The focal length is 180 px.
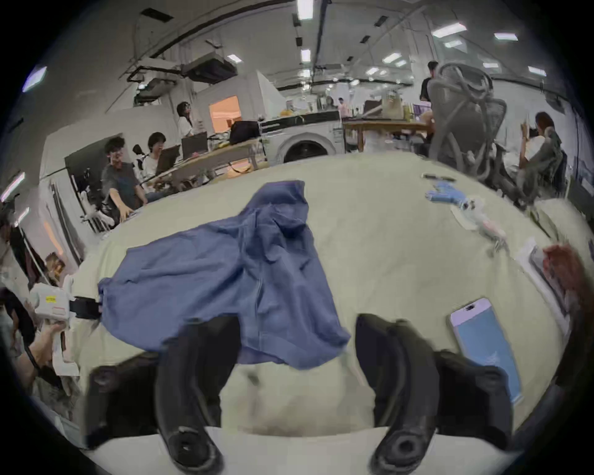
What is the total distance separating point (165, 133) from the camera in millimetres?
3941

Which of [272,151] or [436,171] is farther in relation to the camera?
[272,151]

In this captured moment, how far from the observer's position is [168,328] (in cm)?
18.7

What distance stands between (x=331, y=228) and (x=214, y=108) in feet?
22.22

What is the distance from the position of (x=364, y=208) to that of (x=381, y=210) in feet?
0.12

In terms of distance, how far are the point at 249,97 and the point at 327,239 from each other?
21.387ft

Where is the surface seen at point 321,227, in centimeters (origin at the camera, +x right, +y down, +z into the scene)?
(4.5, -2.0, 31.7)

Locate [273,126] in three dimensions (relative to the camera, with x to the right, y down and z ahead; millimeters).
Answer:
(-168, -791, 1081)

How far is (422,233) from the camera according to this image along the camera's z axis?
24.1 centimetres

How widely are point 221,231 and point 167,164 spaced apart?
131.9 centimetres

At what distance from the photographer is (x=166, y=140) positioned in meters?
4.03

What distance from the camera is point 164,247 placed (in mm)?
357

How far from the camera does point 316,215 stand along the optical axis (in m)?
0.35

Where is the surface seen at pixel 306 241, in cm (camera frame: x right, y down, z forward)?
(1.5, 0.6, 27.0)

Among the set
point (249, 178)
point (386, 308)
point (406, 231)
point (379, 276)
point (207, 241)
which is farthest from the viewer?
point (249, 178)

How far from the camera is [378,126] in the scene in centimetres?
103.4

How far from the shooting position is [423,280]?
0.18 m

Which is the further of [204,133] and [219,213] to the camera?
[204,133]

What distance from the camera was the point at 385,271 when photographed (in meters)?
0.21

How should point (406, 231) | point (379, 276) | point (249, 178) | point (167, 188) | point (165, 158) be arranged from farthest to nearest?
point (167, 188) → point (165, 158) → point (249, 178) → point (406, 231) → point (379, 276)

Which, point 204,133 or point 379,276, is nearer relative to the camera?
point 379,276

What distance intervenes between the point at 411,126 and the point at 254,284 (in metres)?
1.48

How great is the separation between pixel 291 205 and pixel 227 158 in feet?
3.31
